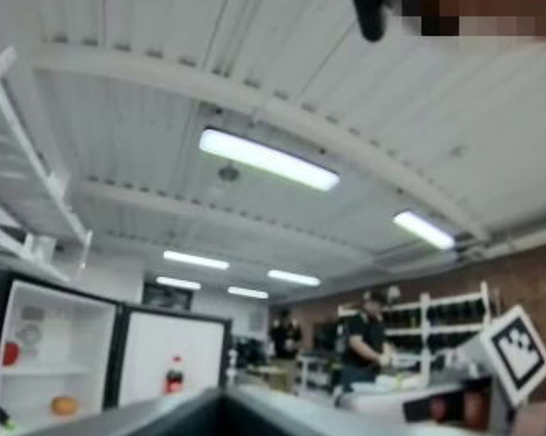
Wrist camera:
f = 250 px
From the camera's point of view, is pixel column 118, row 240 more than 7 m away? -> No.
What is the distance between the camera and pixel column 368, row 377? -> Approximately 2.19 m.
What is the distance between the camera and pixel column 310, row 190? -> Approximately 3.05 m.
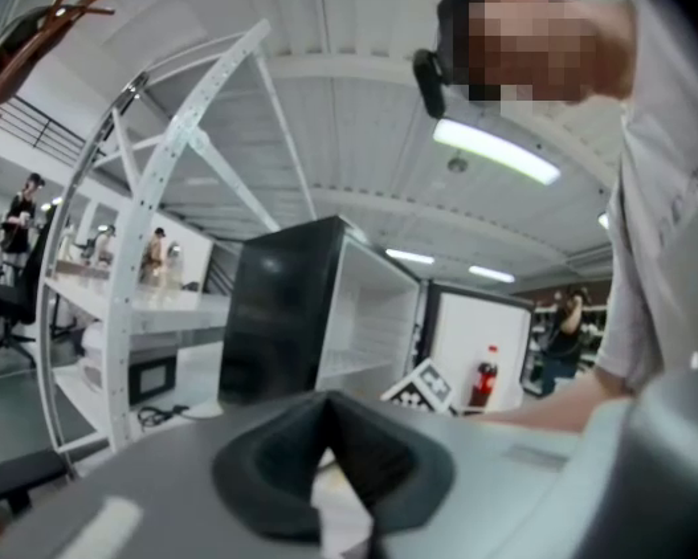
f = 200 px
From the camera's point of view, is pixel column 363, row 202 more than 5 m away? -> No.
What is the distance between the camera and pixel column 249, row 127? -> Approximately 0.74 m.
What is the distance between the camera and pixel column 384, row 188? -> Approximately 2.78 m.
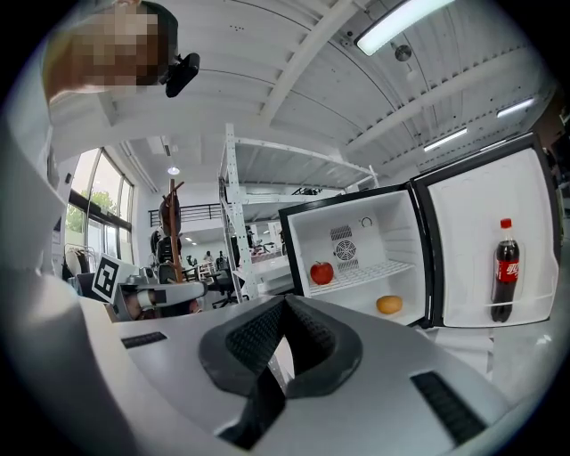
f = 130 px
From the camera's point of view, is pixel column 205, row 163 more than 8 m away? -> No.
What is the distance between the camera and pixel column 245, row 238? -> Approximately 0.66 m.
What is the distance between the camera and pixel column 229, row 281? -> Approximately 1.89 m.
